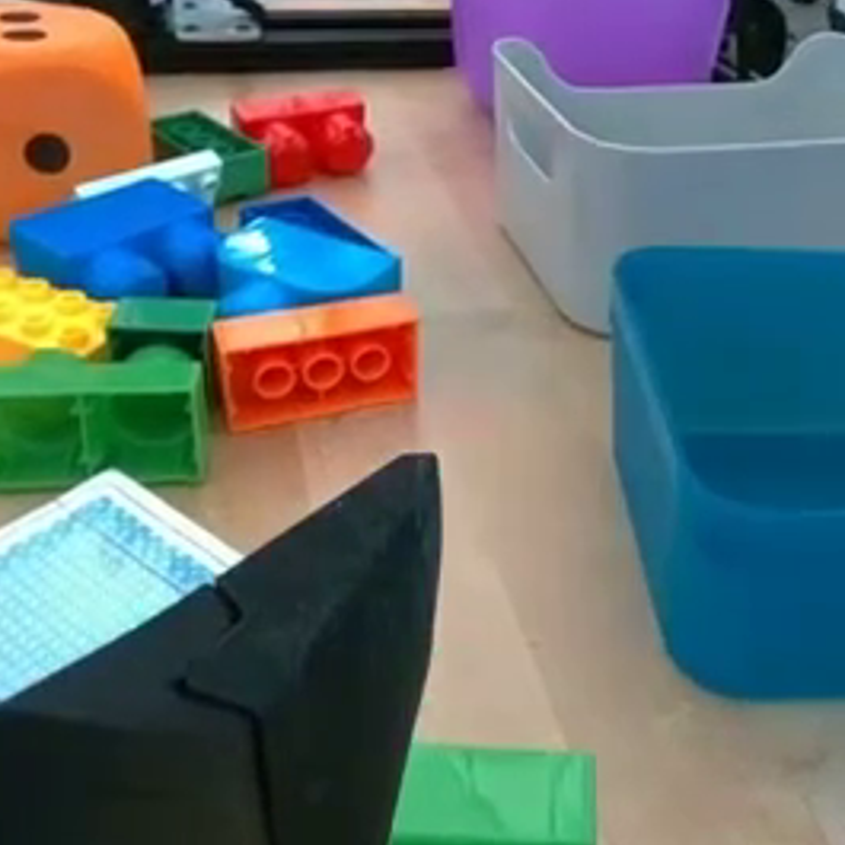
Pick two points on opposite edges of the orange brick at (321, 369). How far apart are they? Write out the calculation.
Physical span: about 3.6 cm
Opposite edges: (311, 306), (328, 413)
Apparent span = sqrt((328 - 311)^2 + (413 - 306)^2) = 108 px
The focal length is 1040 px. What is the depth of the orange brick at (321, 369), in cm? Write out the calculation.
Depth = focal length * physical span / apparent span = 1040 * 3.6 / 108 = 34.7 cm
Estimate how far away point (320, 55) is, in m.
0.650
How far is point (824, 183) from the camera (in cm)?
38.3
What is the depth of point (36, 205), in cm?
41.7
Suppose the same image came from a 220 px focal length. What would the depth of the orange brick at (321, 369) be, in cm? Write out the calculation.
Depth = focal length * physical span / apparent span = 220 * 3.6 / 108 = 7.3 cm
